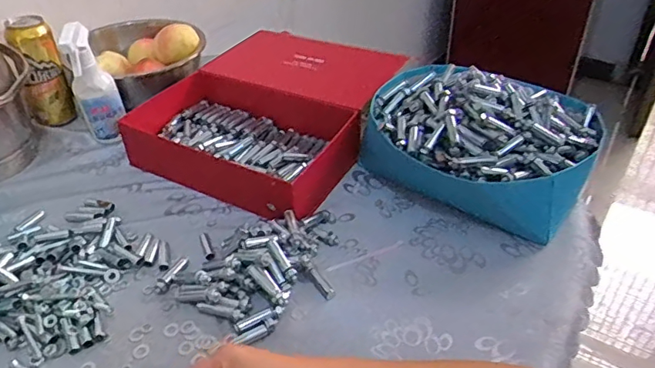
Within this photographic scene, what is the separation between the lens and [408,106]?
68.9cm

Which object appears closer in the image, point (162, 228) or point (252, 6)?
point (162, 228)

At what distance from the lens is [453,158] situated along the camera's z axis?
0.605m

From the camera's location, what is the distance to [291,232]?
0.608 meters

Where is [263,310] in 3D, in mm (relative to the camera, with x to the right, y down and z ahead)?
(-67, 134, 540)

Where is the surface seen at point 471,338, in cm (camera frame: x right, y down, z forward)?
(14.7, 15.7, 52.2)

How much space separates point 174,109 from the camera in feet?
2.711

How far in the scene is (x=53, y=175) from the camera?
0.757m

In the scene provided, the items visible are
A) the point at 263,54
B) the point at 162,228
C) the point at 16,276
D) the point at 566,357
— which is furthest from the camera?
the point at 263,54

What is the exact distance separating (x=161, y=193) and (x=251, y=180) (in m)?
0.159

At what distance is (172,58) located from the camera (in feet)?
2.885

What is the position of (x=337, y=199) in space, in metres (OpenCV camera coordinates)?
(0.014, 0.020, 0.691)

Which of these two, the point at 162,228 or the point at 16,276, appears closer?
the point at 16,276

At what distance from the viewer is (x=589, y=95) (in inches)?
98.49

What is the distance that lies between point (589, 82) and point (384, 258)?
7.449 ft

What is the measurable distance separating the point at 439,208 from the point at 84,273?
440 mm

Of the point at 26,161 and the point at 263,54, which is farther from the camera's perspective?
the point at 263,54

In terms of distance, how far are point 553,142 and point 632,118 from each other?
2255mm

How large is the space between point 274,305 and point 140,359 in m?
0.142

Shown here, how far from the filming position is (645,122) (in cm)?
250.0

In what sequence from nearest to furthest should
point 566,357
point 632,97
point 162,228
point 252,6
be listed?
1. point 566,357
2. point 162,228
3. point 252,6
4. point 632,97

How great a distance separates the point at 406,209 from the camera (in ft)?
2.248

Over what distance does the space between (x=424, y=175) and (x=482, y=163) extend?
75 millimetres
